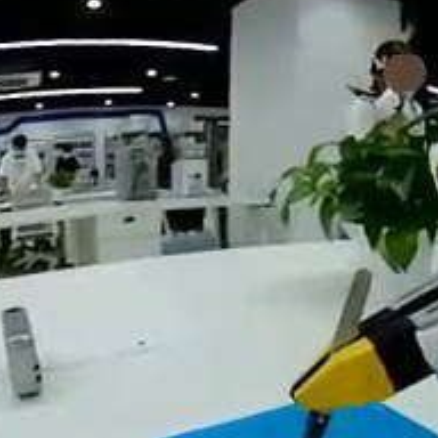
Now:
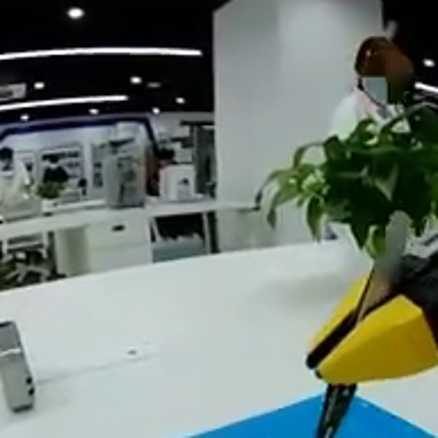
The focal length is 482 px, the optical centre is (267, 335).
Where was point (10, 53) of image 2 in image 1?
[26, 41]
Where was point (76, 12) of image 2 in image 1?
[94, 3]
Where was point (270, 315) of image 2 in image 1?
[276, 313]
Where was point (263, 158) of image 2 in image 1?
[277, 156]
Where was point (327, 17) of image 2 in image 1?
[345, 17]
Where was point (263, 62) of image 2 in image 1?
[279, 60]
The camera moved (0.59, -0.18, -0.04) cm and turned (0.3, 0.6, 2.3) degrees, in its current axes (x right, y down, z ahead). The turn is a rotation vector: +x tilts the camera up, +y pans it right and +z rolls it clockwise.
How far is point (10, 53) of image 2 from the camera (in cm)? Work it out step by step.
In image 1: (26, 41)
Lens distortion: too large to triangulate
Depth ≈ 362.0 cm
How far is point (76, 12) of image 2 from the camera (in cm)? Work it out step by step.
In image 1: (94, 3)
Lens distortion: too large to triangulate
Depth ≈ 343.6 cm
